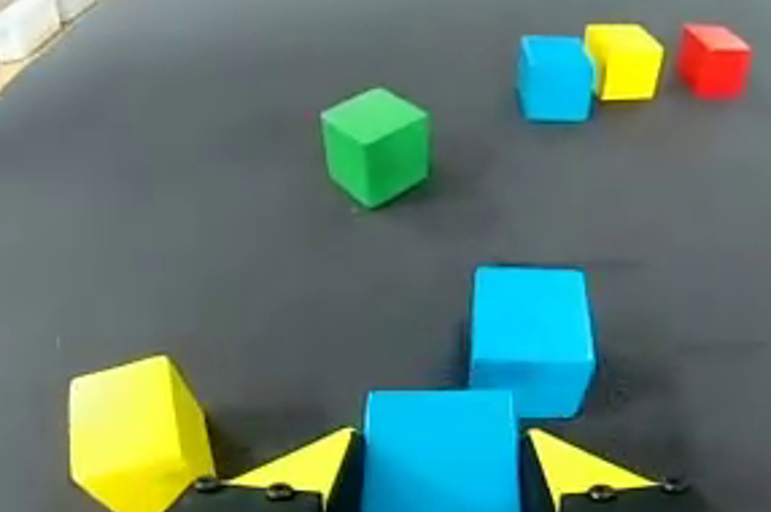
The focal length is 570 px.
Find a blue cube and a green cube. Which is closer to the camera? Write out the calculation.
Blue cube: at (532, 332), depth ≈ 13.9 cm
Green cube: at (376, 130), depth ≈ 20.0 cm
Depths: 13.9 < 20.0
Closer: blue cube
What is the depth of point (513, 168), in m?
0.234
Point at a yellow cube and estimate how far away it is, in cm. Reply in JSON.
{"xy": [626, 55], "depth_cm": 26.2}
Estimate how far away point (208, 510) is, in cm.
6.6
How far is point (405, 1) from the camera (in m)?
0.367
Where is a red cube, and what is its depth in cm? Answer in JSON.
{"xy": [710, 55], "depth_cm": 27.0}
